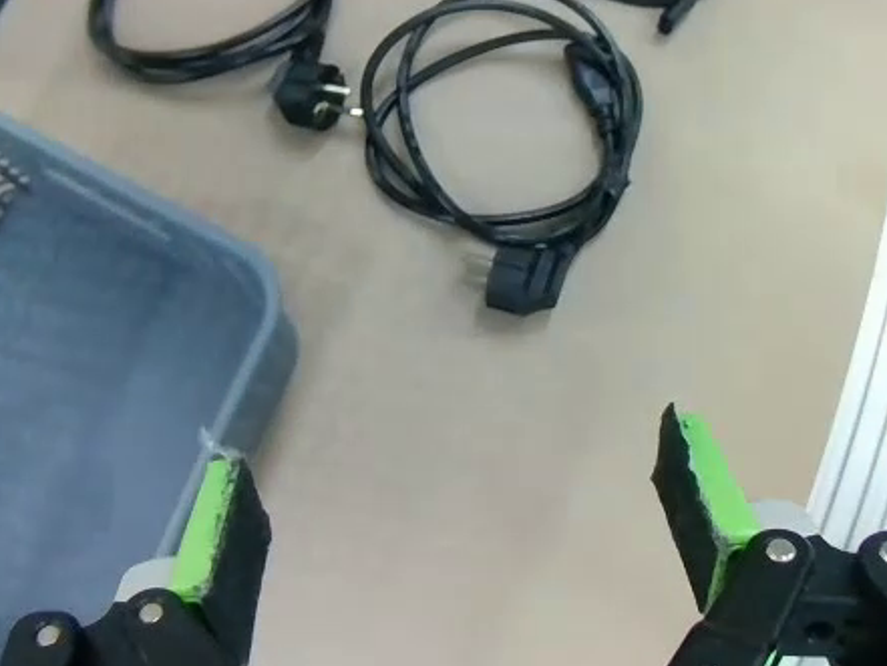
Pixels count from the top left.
Tell me how far into the scene the basket sits, measured from the camera. Tell me briefly. Somewhere near 36.4 centimeters.
Before I do anything, I need to know how wide the plug seen at (525, 276) is. Tell me briefly. Looks like 4.1 centimeters.
Tell me the distance between the basket seen at (53, 341) and the plug seen at (525, 276). Tell me briefly. Around 26.6 centimeters, point to point.
Tell me the distance from the viewpoint to the plug seen at (525, 276). Tell me briefly. 36.6 centimeters or so.
